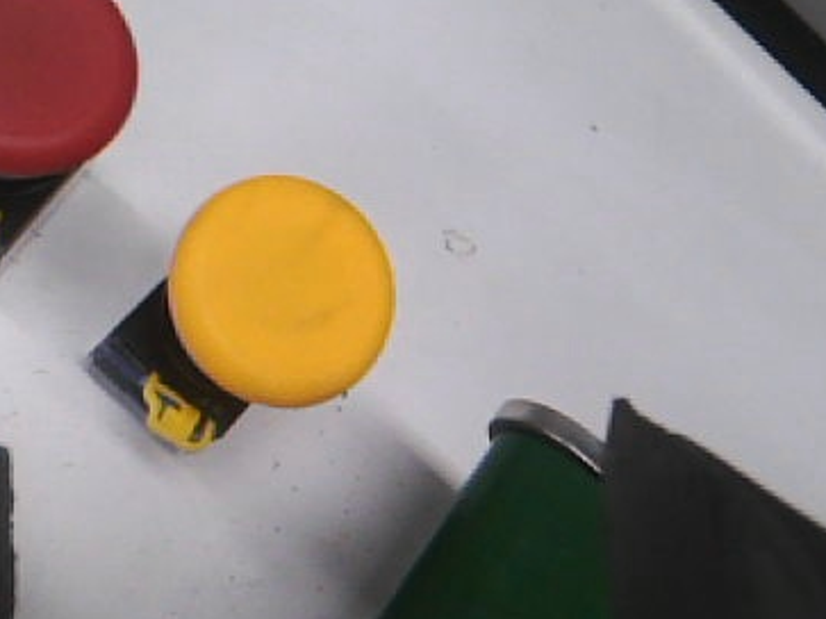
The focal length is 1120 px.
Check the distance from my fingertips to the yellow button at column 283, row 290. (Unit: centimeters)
approx 7.0 centimeters

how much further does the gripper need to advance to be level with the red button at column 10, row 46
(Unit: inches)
Around 3.1 inches to go.

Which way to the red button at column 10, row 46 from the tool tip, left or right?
Left, no doubt.

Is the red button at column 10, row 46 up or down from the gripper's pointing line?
You'd move up.

